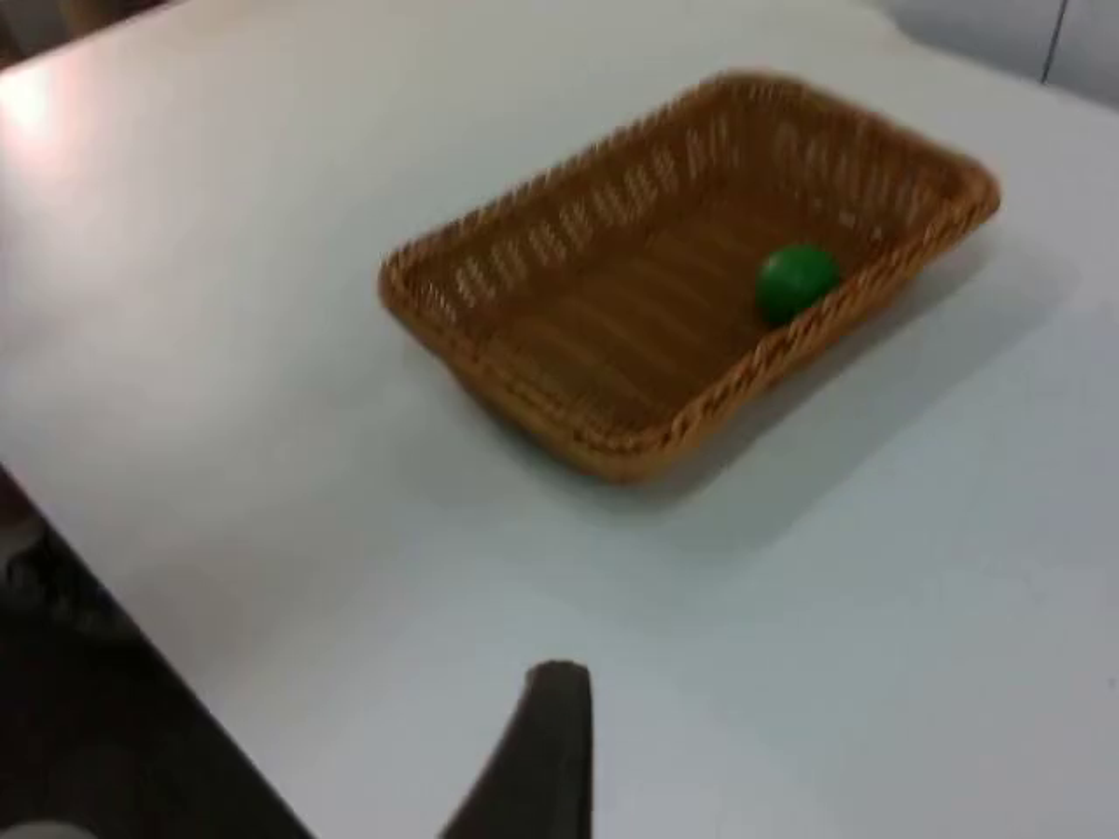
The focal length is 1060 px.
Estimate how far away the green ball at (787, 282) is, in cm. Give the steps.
Actual size ≈ 4.3 cm
Opposite edges: (757, 306), (827, 253)
Size in pixels = √((827 − 757)² + (306 − 253)²) = 88 px
Depth = focal length × actual size / size in pixels = 1060 × 4.3 / 88 = 51.8 cm
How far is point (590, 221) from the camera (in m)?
0.61
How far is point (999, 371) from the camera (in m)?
0.55
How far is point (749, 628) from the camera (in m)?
0.45
